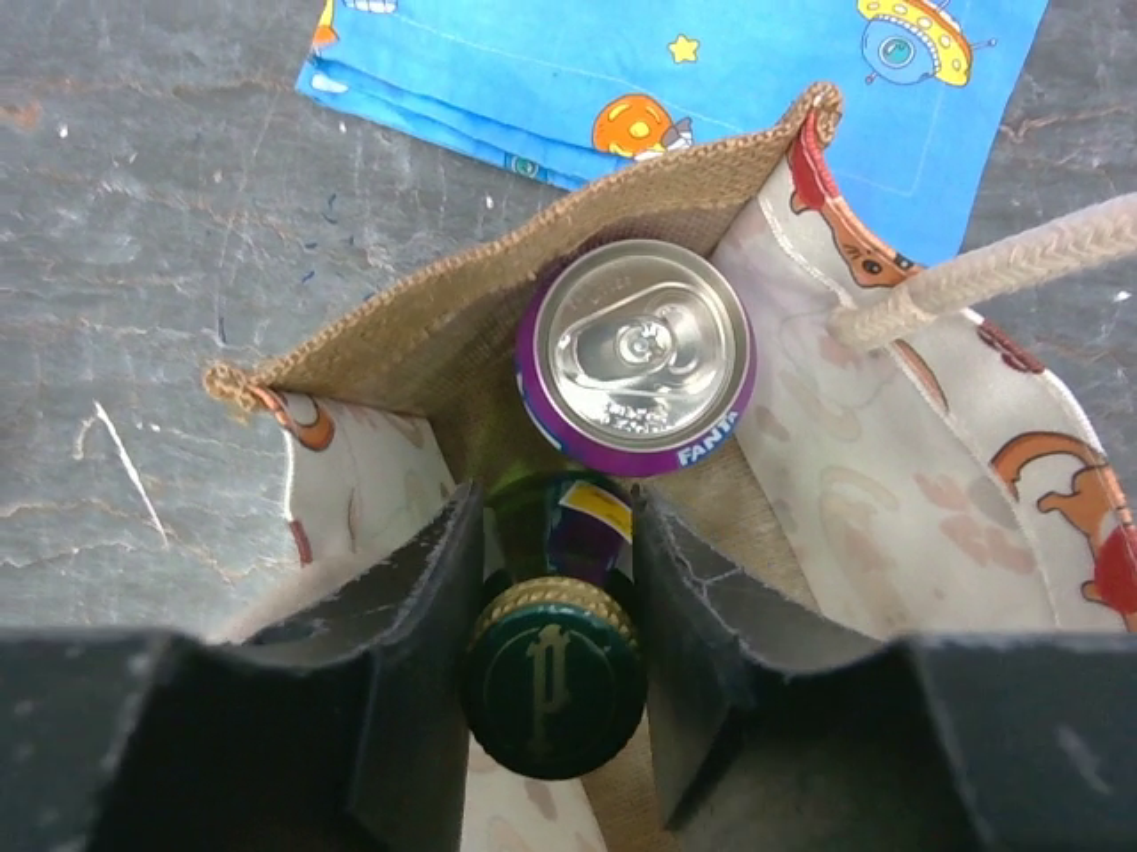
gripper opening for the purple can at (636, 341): 6 cm.
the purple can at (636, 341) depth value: 17 cm.
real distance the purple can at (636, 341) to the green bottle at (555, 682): 10 cm.
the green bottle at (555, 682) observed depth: 10 cm.
